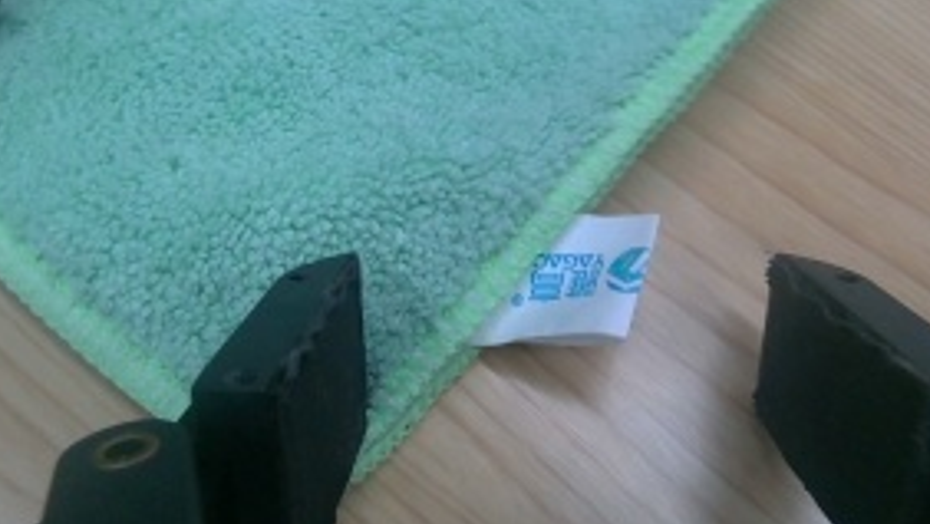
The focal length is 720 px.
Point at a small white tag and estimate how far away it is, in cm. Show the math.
Pixel: (568, 308)
Edges: (565, 235), (565, 344)
Apparent size = 344 - 235 = 109 px
Actual size ≈ 1.6 cm
Distance = focal length * actual size / apparent size = 720 * 1.6 / 109 = 10.6 cm
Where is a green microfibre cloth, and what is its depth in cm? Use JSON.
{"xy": [308, 64], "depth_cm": 12.2}
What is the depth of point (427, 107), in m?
0.116
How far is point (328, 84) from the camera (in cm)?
11.9
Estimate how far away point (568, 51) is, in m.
0.120
